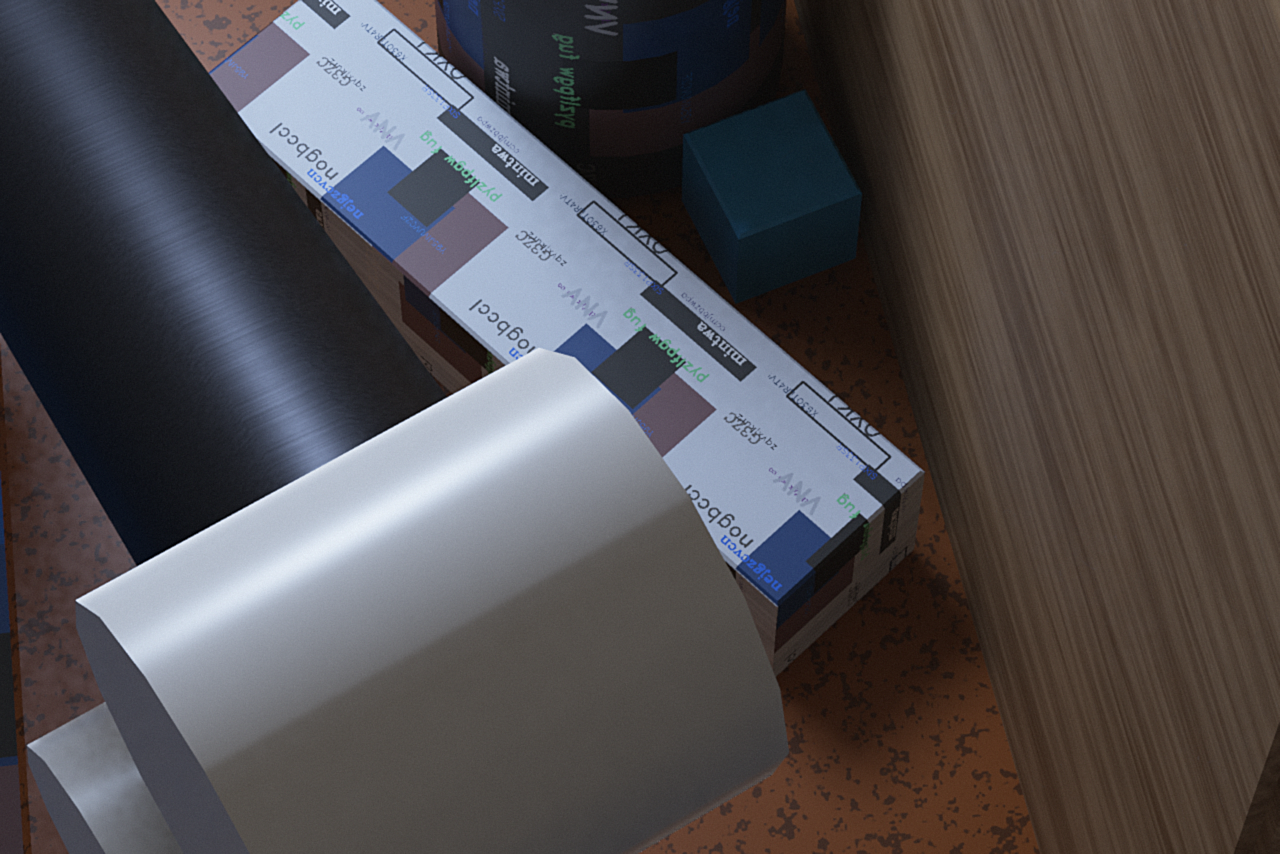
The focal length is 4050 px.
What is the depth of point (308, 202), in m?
0.913
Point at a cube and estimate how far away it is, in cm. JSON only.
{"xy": [770, 195], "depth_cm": 91.6}
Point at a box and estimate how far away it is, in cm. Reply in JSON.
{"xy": [580, 286], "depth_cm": 89.5}
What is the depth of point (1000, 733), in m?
0.887
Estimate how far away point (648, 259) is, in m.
0.898
